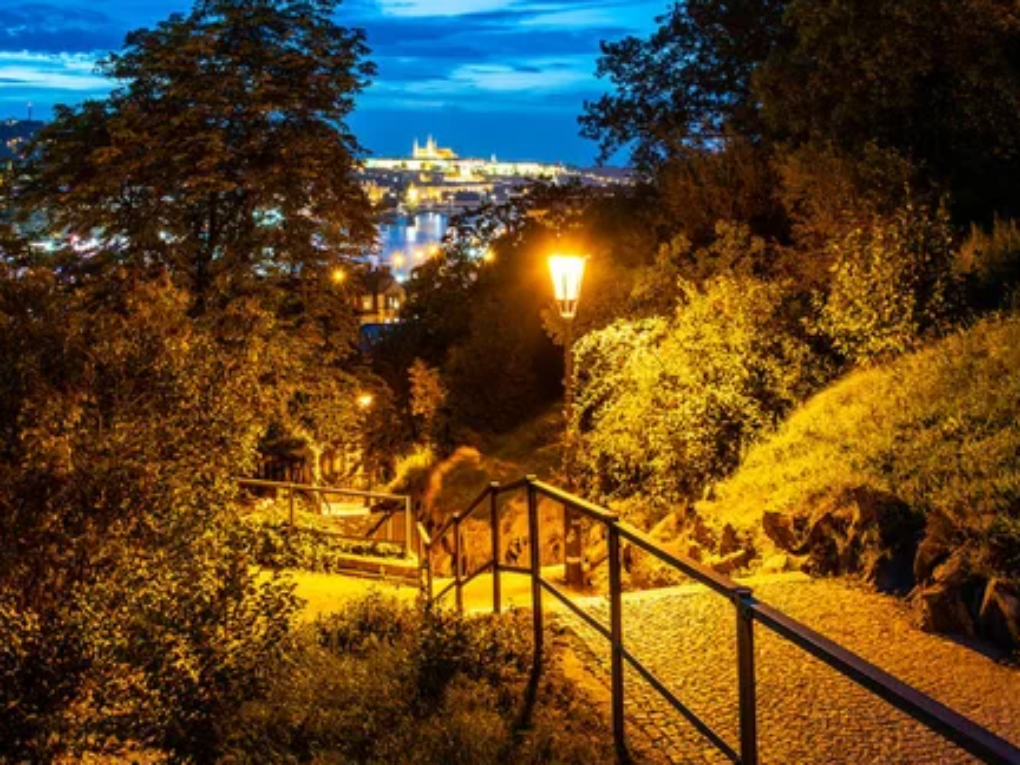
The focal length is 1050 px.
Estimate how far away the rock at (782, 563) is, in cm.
705.1
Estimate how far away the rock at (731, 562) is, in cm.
749.2
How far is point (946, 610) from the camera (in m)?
5.398
